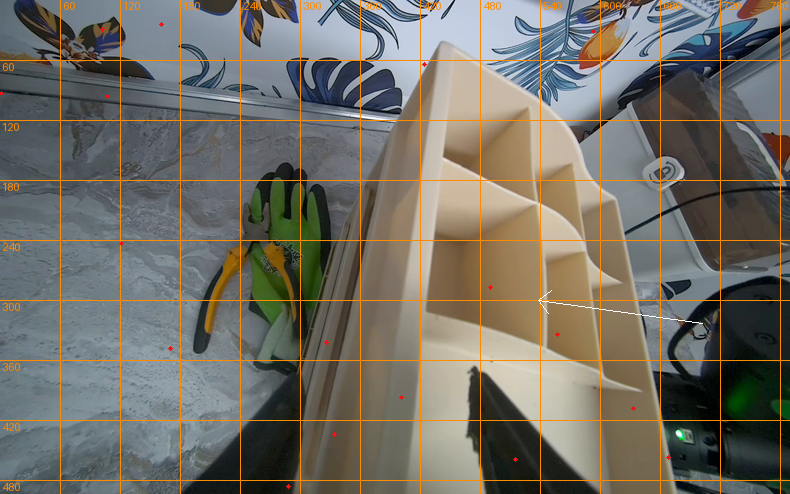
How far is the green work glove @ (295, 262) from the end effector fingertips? 10.4 inches
